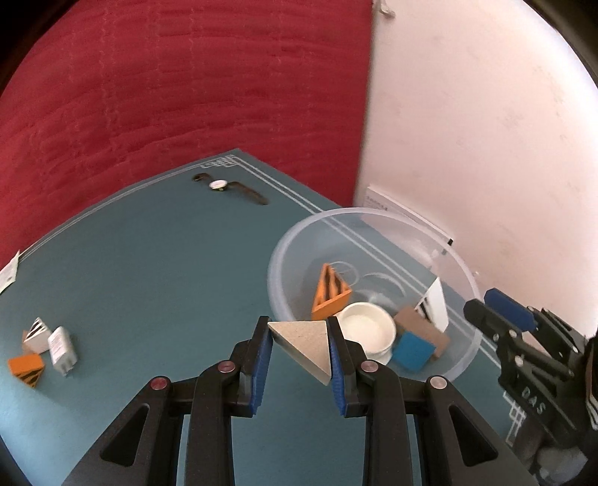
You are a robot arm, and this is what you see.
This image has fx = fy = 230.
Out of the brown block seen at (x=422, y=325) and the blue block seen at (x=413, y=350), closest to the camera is the blue block.
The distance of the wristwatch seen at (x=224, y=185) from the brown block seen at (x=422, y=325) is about 355 millimetres.
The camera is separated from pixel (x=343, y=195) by 903 millimetres.
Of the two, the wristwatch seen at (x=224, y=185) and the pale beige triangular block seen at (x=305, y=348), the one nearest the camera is the pale beige triangular block.
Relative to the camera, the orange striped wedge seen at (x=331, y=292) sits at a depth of 193 millimetres.
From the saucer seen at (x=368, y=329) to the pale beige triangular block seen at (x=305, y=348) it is 101 millimetres.
